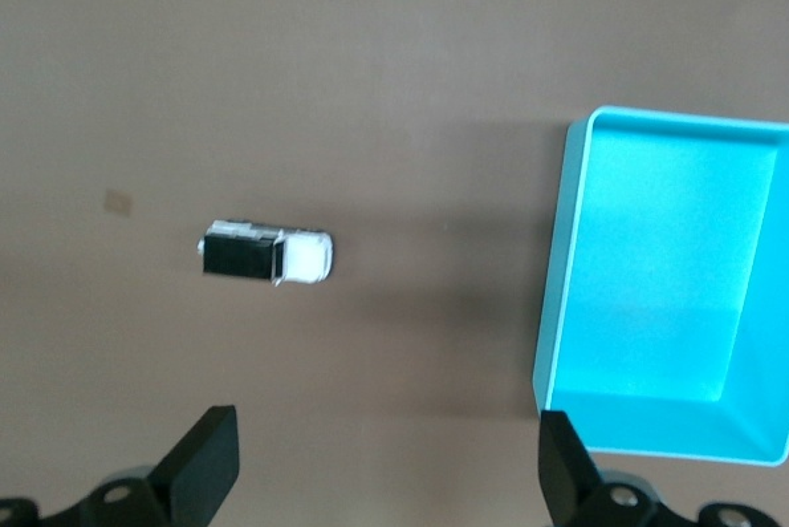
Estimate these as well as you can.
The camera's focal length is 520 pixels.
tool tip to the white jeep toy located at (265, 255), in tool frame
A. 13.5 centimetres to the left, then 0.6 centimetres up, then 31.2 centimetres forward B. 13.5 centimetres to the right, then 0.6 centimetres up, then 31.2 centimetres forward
A. 13.5 centimetres to the left, then 0.6 centimetres up, then 31.2 centimetres forward
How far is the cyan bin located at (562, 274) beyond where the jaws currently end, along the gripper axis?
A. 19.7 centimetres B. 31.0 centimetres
B. 31.0 centimetres
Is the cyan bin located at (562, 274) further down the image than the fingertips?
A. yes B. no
B. no
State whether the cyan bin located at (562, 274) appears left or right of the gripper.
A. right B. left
A. right
